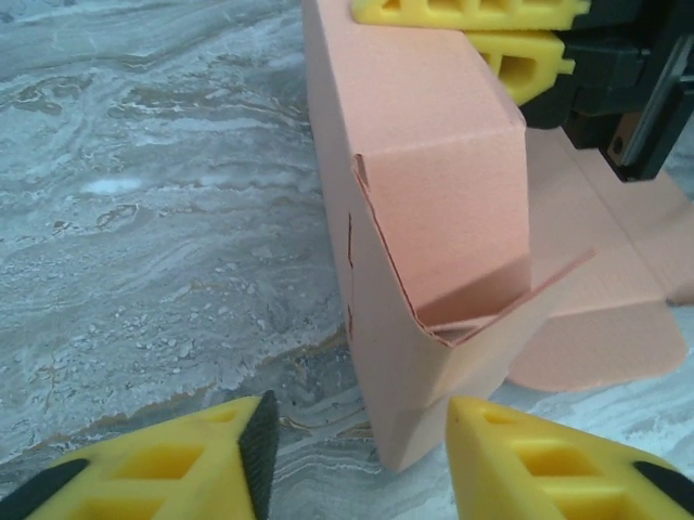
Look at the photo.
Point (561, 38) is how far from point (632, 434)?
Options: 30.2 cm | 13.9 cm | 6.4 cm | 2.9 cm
13.9 cm

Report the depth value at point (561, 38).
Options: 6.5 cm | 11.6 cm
11.6 cm

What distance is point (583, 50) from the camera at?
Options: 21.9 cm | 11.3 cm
11.3 cm

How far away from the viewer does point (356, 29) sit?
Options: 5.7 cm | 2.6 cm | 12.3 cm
12.3 cm

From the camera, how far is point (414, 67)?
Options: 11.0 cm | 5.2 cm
11.0 cm

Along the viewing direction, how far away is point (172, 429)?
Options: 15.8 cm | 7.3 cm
7.3 cm

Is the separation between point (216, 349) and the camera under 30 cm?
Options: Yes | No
Yes

